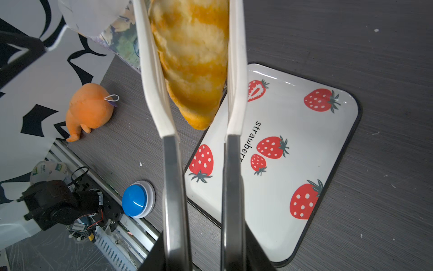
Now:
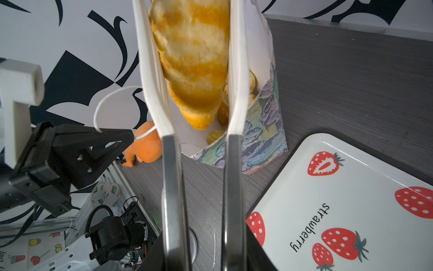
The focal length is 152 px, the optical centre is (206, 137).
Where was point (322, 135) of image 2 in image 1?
[253, 65]
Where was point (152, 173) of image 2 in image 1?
[102, 140]
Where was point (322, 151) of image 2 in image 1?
[252, 80]
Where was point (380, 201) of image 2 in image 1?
[294, 108]
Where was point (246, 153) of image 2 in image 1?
hidden
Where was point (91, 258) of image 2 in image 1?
[27, 219]
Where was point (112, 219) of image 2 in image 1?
[53, 182]
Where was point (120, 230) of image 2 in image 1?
[63, 190]
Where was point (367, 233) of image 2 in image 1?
[287, 135]
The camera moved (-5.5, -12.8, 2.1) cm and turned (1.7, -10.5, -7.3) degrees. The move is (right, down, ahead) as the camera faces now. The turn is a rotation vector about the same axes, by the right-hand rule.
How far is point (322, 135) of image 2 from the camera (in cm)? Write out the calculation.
In image 1: (253, 65)
Lens distortion: small, but non-square pixels can throw off triangulation
Depth by eye ≈ 32.8 cm
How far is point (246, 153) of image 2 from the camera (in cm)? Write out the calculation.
In image 1: hidden, so can't triangulate
Depth by eye ≈ 23.8 cm
